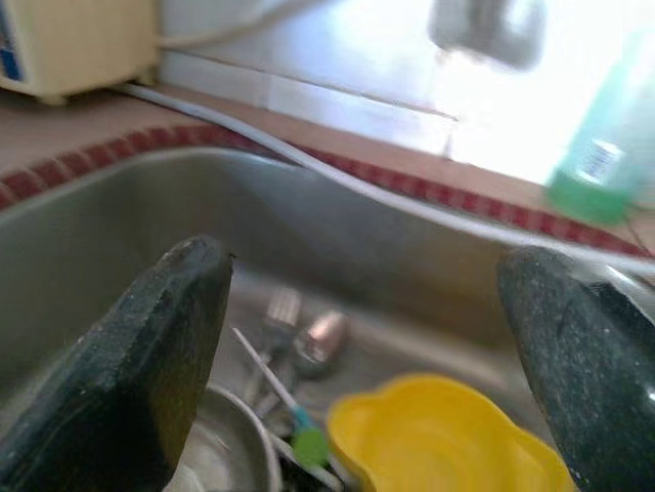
depth of the point at (619, 183)
(Unit: cm) A rough figure will do. Approx. 30 centimetres.
distance camera the point at (553, 417)
(Unit: cm) A rough figure will do. Approx. 7 centimetres.
How do the point at (187, 287) and the point at (102, 210) compare, which is closer to the camera? The point at (187, 287).
